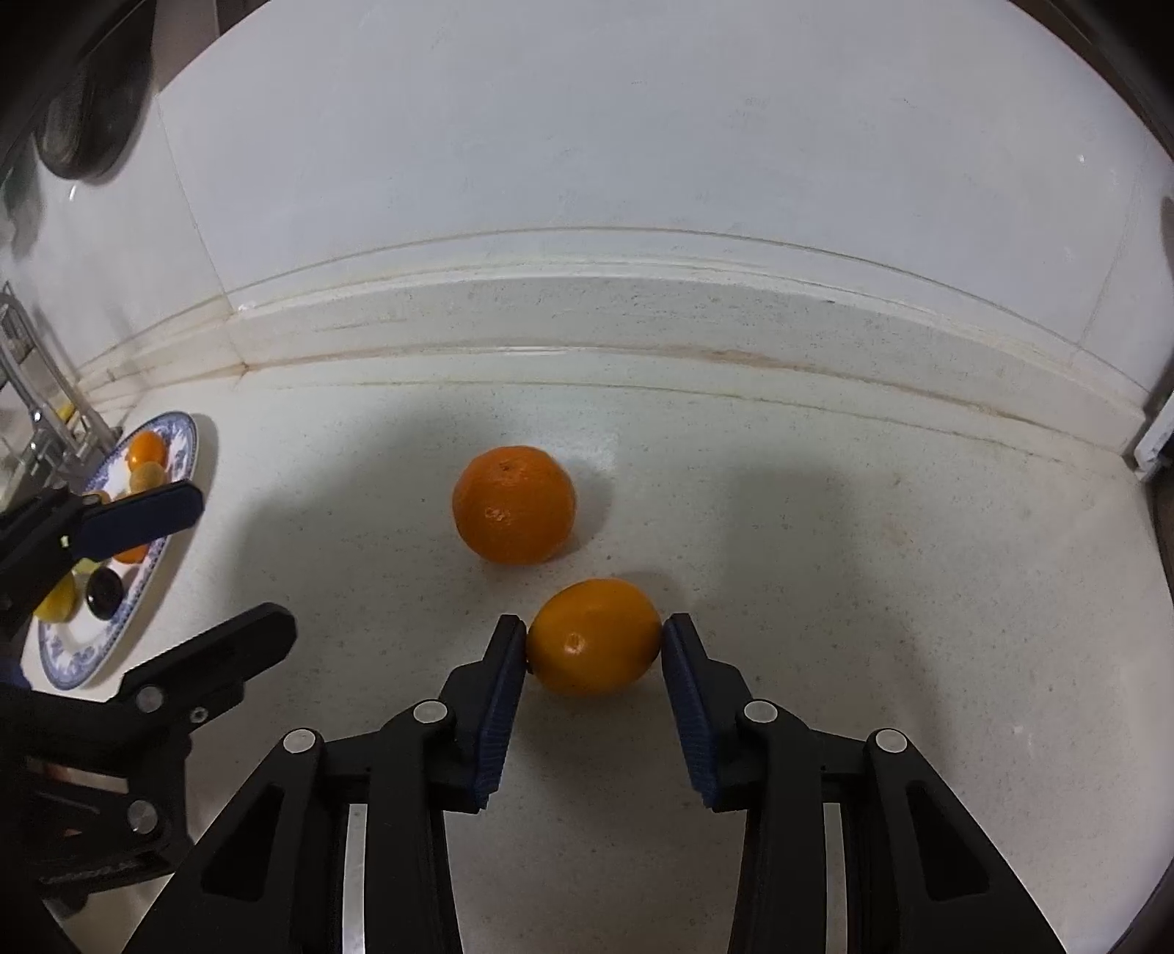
the big orange at (511, 498) physical width = 3.9 cm.
